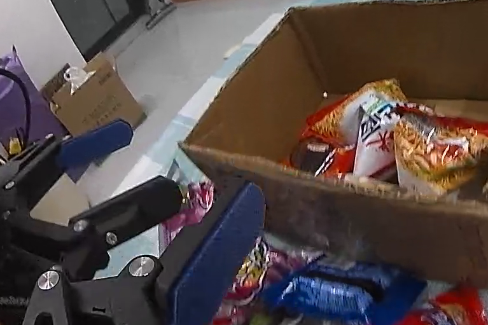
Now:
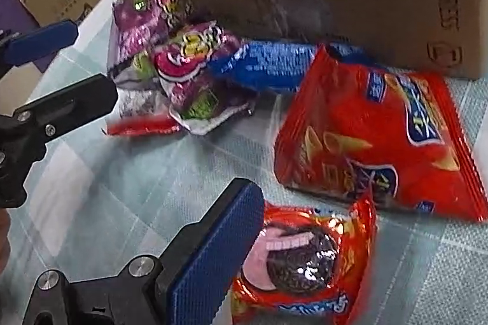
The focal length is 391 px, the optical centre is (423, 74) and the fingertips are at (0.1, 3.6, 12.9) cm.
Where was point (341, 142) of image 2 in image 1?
out of view
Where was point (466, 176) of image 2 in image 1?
out of view
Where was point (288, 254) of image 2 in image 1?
out of view
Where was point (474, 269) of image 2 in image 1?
out of view
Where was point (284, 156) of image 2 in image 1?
out of view
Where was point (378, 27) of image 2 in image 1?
[415, 260]
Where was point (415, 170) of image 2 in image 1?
out of view
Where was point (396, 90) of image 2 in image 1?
out of view
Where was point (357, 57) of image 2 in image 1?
[397, 286]
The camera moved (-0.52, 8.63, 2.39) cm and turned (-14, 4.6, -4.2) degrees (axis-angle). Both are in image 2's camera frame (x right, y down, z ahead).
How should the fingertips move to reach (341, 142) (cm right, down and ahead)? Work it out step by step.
Same point in image 1: out of view, so can't triangulate
Depth ≈ 16.4 cm
Right of the camera = (x - centre x) * depth / focal length = (341 - 423) * 16.4 / 391 = -3.4 cm
Down from the camera = (y - centre y) * depth / focal length = (142 - 74) * 16.4 / 391 = 2.9 cm
From the fingertips = (right, down, depth) - fingertips = (-3.4, 2.9, 16.4) - (0.1, 3.6, 12.9) = (-3.5, -0.7, 3.5) cm
Is that point where the fingertips would close? no
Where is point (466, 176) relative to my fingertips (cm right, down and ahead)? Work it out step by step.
Same point in image 1: out of view, so can't triangulate
Depth ≈ 18.7 cm
Right of the camera = (x - centre x) * depth / focal length = (466 - 423) * 18.7 / 391 = 2.1 cm
Down from the camera = (y - centre y) * depth / focal length = (176 - 74) * 18.7 / 391 = 4.9 cm
From the fingertips = (right, down, depth) - fingertips = (2.1, 4.9, 18.7) - (0.1, 3.6, 12.9) = (2.0, 1.3, 5.8) cm
Is that point where the fingertips would close? no
